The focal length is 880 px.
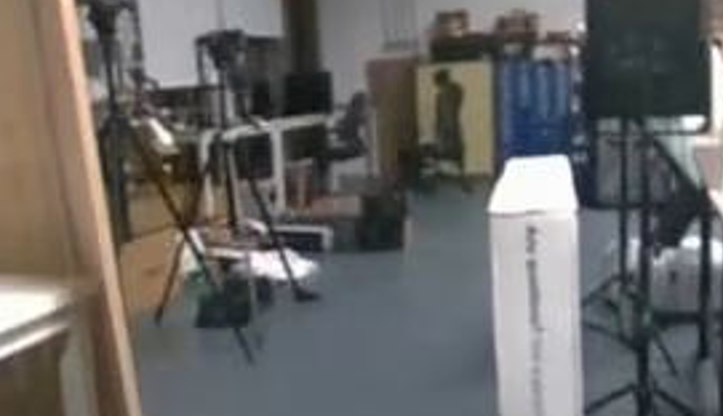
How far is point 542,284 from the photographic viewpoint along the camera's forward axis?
117.0cm

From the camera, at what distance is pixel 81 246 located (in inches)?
57.78

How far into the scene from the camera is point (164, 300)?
13.793 feet

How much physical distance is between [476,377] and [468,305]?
92.1 centimetres

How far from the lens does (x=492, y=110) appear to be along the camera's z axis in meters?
7.592

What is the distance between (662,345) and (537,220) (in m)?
2.131

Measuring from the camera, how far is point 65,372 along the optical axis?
1.367m

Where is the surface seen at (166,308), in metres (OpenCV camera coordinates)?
(-0.956, 0.493, 4.242)

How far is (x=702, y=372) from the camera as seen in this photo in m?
2.940

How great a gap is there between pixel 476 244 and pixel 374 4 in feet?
10.529

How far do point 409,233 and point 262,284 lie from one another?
5.248 ft

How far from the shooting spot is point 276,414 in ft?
9.381

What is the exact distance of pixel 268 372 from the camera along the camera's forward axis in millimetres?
3287

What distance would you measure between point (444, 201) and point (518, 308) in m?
5.807

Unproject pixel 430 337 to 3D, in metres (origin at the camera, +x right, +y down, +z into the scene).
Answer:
(0.280, 0.533, 3.587)

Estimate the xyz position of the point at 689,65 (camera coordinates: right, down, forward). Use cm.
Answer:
(71.9, -30.9, 200.0)

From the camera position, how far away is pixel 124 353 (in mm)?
1275
